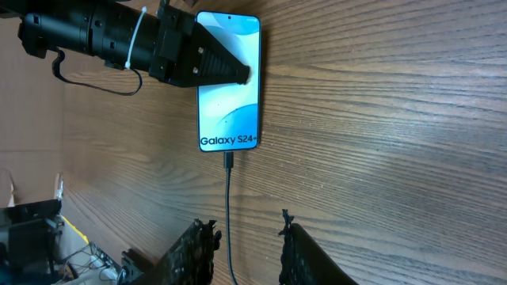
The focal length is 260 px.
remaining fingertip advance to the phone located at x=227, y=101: 22.5 cm
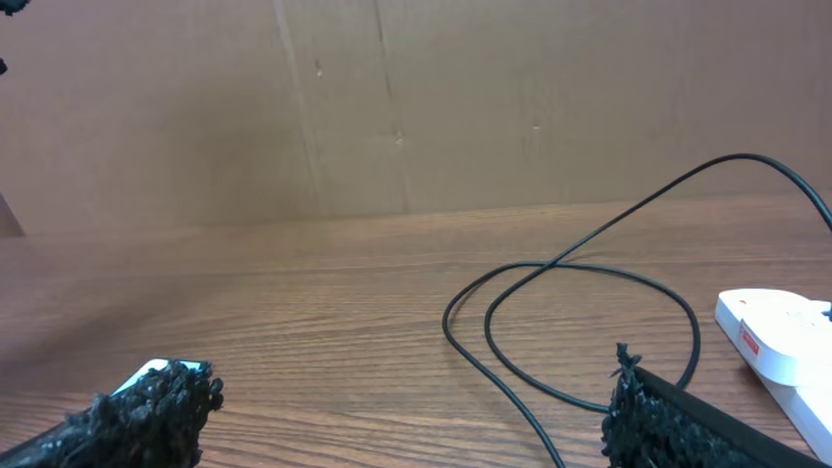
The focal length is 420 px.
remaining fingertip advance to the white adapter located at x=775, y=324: 14.4 cm
